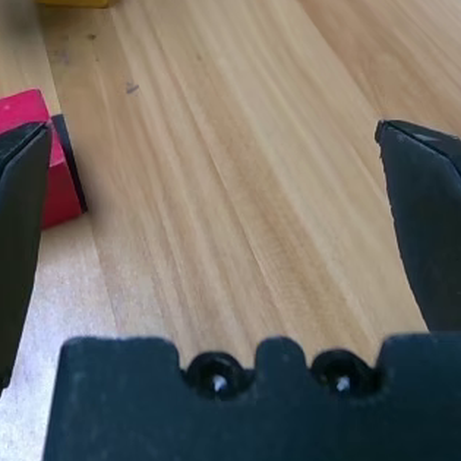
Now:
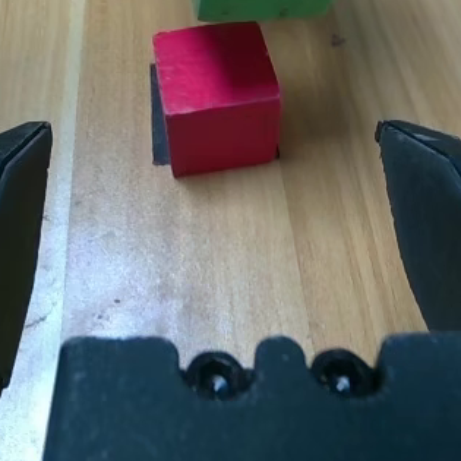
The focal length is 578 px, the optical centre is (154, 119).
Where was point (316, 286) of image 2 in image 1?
[130, 326]
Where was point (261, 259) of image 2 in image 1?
[78, 312]
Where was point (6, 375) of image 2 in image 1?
on the gripper
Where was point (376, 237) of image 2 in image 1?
[179, 268]
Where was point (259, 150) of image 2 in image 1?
[64, 208]
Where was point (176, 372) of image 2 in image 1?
on the gripper
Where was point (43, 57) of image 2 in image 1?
out of view
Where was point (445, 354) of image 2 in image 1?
on the gripper
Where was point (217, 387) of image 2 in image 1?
on the gripper
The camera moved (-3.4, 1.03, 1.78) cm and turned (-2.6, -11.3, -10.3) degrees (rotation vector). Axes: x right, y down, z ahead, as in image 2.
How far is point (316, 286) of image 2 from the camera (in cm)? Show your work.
In image 1: (130, 326)
Lens distortion: small
With the camera's turn undone = (130, 326) rotated by (2.6, 11.3, 10.3) degrees = (209, 301)
Disparity in x = 209 − 316 = -107 px
Pixels from centre = 209 − 154 = 55 px
Depth = (focal length × move right − pixels from centre × move ahead) / disparity = (578 × (-3.4) − 55 × 1.78) / (-107) = (-1965.2 − 97.9) / (-107) = -2063.1 / (-107) = 19.3 cm
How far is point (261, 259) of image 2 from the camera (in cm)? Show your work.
In image 1: (78, 312)
Lens distortion: small
With the camera's turn undone = (78, 312) rotated by (2.6, 11.3, 10.3) degrees = (162, 275)
Disparity in x = 162 − 261 = -99 px
Pixels from centre = 162 − 154 = 8 px
Depth = (focal length × move right − pixels from centre × move ahead) / disparity = (578 × (-3.4) − 8 × 1.78) / (-99) = (-1965.2 − 14.24) / (-99) = -1979.44 / (-99) = 20.0 cm
